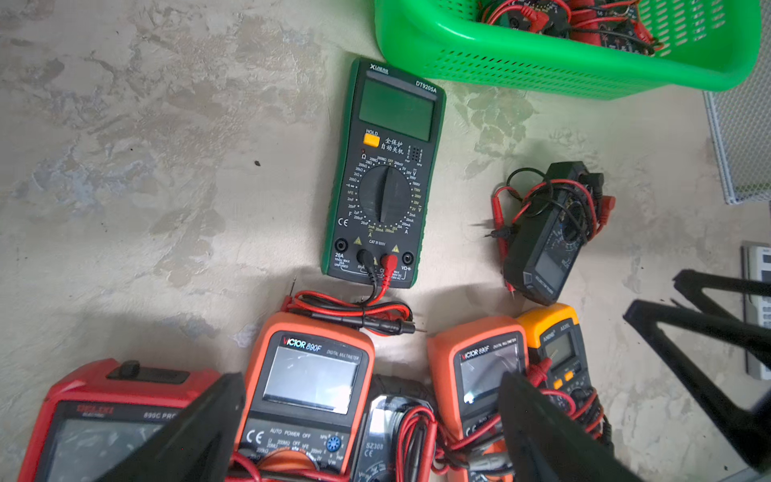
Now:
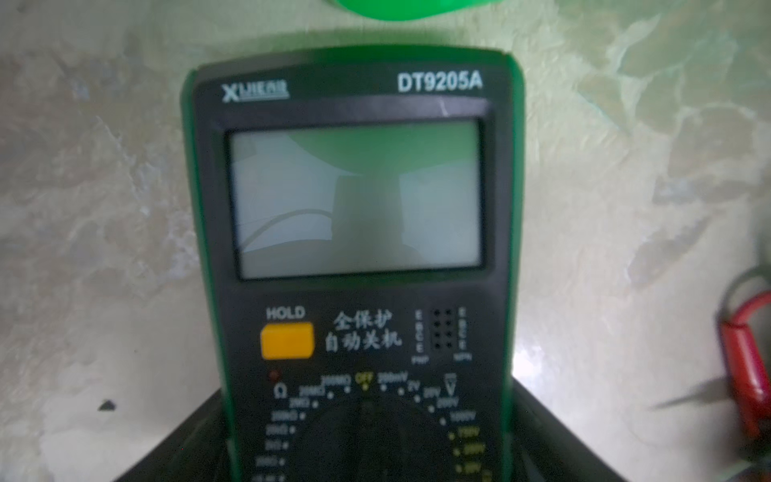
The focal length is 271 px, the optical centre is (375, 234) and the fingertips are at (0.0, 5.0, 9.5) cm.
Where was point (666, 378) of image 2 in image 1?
[475, 215]
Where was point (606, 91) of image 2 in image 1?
[463, 110]
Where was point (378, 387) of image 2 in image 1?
[394, 165]
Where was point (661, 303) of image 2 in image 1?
[474, 186]
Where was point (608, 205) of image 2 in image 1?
[460, 146]
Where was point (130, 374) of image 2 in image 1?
[271, 152]
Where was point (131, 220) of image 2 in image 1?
[291, 91]
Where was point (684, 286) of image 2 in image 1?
[481, 182]
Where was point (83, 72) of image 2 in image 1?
[289, 33]
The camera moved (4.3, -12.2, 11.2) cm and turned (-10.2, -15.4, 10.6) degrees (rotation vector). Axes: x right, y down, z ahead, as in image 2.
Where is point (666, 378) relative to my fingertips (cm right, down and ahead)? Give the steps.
Match in image 1: (475, 215)
Lens distortion: small
Corrected for the turn = (475, 215) rotated by (10.2, 15.4, -10.6) degrees = (564, 129)
Disparity in y = 129 - 378 = -249 px
Pixels from centre = 129 - 234 = -105 px
Depth = (focal length × move down - pixels from centre × move ahead) / disparity = (271 × (-12.2) - (-105) × 11.2) / (-249) = (-3306.2 - (-1176)) / (-249) = -2130.2 / (-249) = 8.6 cm
Right of the camera ≈ 9.4 cm
Down from the camera ≈ 4.3 cm
From the fingertips = (right, down, depth) - fingertips = (9.4, 4.3, 8.6) - (0.0, 5.0, 9.5) = (9.4, -0.7, -0.9) cm
Would closing now pinch that exact spot? no
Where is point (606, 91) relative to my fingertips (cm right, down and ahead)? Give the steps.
Match in image 1: (463, 110)
Lens distortion: small, but non-square pixels can throw off triangulation
Depth by eye ≈ 7.9 cm
Right of the camera ≈ 6.8 cm
Down from the camera ≈ -3.9 cm
From the fingertips = (right, down, depth) - fingertips = (6.8, -3.9, 7.9) - (0.0, 5.0, 9.5) = (6.8, -8.9, -1.6) cm
Would closing now pinch that exact spot? no
